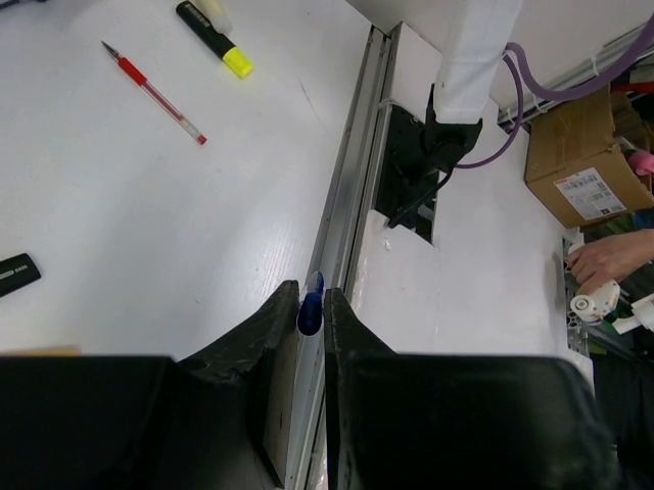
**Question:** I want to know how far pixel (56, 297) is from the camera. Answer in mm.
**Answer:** 329

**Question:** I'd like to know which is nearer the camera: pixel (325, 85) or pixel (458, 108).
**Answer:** pixel (458, 108)

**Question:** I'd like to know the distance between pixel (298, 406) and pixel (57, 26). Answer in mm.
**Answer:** 458

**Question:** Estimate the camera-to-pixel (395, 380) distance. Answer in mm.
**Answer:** 33

